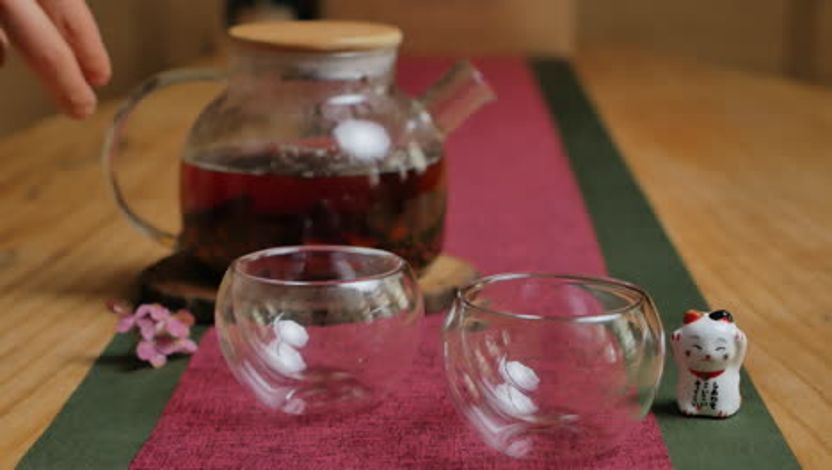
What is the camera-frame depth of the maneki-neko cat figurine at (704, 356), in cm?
65.2
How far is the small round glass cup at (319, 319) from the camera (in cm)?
66.3
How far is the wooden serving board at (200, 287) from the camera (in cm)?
80.7
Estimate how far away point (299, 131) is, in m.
0.785
